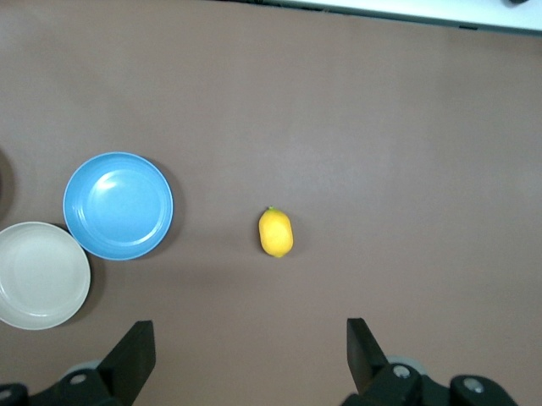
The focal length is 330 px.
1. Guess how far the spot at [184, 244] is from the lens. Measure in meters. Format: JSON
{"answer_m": 0.626}
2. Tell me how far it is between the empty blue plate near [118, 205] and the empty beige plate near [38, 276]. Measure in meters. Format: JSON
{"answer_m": 0.198}
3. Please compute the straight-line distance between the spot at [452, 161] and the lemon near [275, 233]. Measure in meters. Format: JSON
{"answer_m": 0.379}
